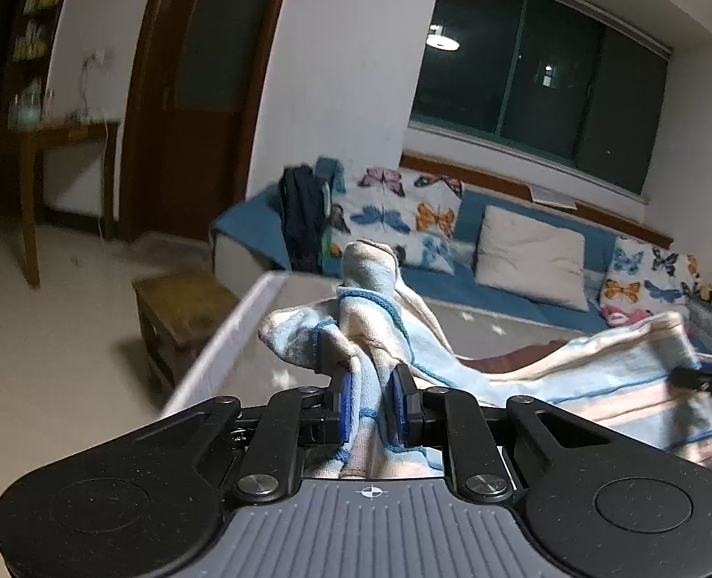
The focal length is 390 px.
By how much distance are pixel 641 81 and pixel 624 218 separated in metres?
1.22

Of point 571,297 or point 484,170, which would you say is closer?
point 571,297

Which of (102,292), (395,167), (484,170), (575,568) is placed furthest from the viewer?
(484,170)

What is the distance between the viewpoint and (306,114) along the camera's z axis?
1.90 meters

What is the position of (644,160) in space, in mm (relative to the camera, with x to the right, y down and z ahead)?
(2353, -1043, 2416)

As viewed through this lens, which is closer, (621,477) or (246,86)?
(621,477)

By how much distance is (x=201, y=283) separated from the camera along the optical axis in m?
1.11

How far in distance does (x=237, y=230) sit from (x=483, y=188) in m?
1.38

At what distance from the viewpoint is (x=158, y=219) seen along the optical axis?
2.39 meters

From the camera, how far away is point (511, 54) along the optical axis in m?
2.25

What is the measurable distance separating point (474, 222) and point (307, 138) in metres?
0.98

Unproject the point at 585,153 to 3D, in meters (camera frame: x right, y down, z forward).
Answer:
(1.751, -1.036, 2.469)

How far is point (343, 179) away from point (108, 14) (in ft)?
6.46

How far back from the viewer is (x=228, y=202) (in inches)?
91.11

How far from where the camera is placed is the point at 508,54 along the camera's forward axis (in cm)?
225.1

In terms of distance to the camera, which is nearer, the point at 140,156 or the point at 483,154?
the point at 140,156

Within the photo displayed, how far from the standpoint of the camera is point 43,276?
63.91 inches

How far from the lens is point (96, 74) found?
1.78 m

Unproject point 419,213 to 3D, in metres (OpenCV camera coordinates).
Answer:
(0.292, -0.347, 1.763)

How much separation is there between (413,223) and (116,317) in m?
1.43

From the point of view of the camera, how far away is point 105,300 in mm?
1598

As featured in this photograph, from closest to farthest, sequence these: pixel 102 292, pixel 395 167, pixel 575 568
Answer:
pixel 575 568 → pixel 102 292 → pixel 395 167

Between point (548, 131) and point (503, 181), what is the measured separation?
2.857 ft
